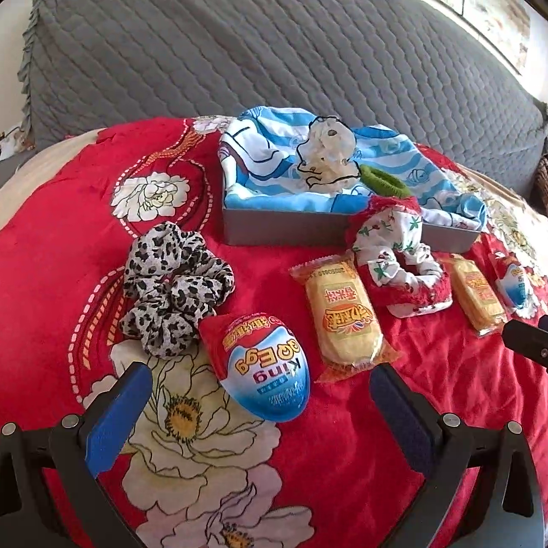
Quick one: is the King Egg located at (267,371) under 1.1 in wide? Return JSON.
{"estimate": false}
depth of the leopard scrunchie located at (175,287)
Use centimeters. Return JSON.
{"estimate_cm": 16.2}
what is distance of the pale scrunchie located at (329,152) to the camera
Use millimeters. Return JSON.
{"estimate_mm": 226}
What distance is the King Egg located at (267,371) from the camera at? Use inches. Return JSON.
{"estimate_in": 4.9}
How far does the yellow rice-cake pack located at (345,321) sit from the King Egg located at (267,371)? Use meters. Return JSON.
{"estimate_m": 0.065}
